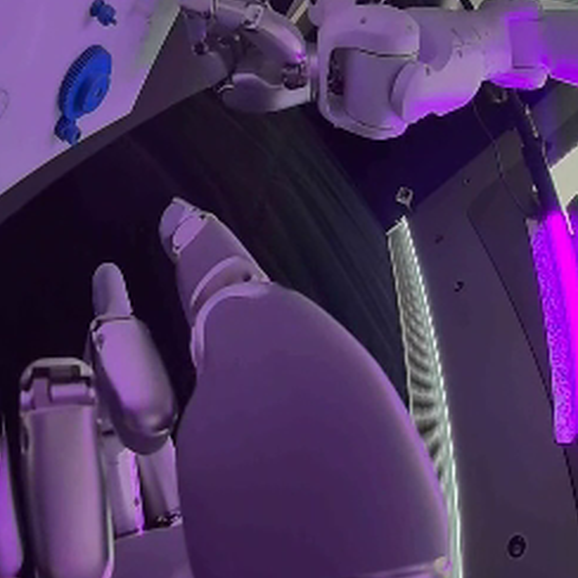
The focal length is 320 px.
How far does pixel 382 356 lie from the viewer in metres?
2.042

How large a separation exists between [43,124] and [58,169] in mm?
112

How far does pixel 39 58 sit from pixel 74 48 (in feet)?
0.131

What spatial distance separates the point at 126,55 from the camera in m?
0.278

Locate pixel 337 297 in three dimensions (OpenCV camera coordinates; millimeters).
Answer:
(262, 33, 1742)

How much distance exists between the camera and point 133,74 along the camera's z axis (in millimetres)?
323

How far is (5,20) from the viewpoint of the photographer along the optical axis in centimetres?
10.8

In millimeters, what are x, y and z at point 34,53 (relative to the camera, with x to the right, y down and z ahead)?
(-157, -137, 147)

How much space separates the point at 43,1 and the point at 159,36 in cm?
21.4

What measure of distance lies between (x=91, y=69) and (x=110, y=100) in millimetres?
106

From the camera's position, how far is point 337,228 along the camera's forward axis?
2.161 m

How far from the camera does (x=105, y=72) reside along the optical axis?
9.14 inches

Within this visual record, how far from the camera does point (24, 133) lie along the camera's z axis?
7.44 inches

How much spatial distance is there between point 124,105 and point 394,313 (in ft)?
8.528

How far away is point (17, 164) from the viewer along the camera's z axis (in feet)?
0.663

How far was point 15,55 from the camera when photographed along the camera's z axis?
132 millimetres

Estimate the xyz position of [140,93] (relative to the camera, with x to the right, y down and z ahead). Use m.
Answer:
(-0.201, -0.238, 0.404)
